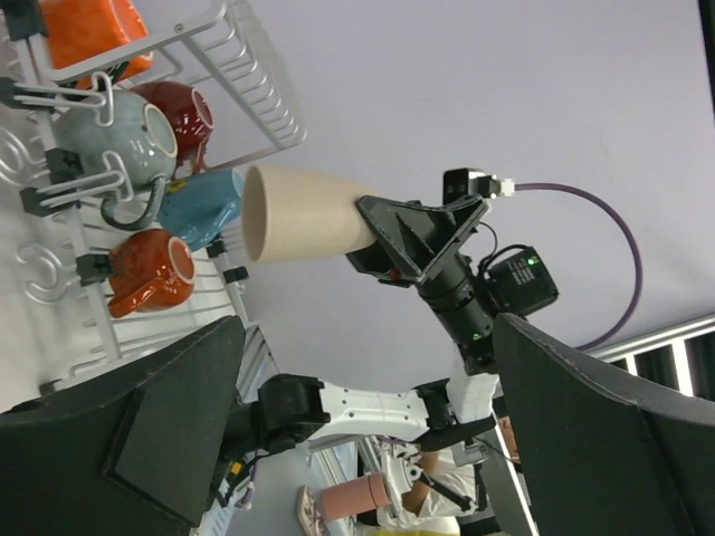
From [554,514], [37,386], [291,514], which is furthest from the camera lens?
[291,514]

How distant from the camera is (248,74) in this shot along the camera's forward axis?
1.463 ft

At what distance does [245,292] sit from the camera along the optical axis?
852 mm

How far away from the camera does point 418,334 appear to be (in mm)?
873

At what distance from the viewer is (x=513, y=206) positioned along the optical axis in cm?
81.2

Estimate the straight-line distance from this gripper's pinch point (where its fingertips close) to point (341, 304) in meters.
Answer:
0.712

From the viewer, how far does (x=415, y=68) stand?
75.4 centimetres

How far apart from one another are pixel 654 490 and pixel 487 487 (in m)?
1.276

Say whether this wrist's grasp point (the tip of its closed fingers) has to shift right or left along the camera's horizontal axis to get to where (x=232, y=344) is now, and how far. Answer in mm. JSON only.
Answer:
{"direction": "left", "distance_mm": 42}

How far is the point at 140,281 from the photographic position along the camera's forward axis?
403mm

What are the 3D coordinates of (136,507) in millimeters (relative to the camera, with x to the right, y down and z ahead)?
(-43, 46, 83)

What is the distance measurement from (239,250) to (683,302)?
2.812 ft

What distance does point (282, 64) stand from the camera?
25.07 inches

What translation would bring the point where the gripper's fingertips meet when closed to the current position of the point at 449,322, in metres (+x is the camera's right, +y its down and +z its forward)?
(0.088, 0.036, 0.301)

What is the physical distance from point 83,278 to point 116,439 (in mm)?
317

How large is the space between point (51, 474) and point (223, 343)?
2.75 inches

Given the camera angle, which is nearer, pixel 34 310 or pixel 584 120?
pixel 34 310

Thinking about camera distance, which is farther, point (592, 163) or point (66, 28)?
point (592, 163)

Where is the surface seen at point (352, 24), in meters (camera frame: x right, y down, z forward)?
(-0.018, -0.416, 0.737)

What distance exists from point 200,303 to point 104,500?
2.068 ft

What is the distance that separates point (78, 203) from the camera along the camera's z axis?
0.366 meters

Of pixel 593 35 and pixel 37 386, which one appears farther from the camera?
pixel 593 35

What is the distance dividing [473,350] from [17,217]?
0.459m

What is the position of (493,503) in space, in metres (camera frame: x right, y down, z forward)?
(0.348, 0.628, 1.159)

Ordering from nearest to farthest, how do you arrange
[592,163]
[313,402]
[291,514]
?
[313,402]
[291,514]
[592,163]

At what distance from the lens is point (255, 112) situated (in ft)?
1.714

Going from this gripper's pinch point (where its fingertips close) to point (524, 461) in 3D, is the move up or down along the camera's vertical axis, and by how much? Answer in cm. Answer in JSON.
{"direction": "down", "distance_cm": 3.3}
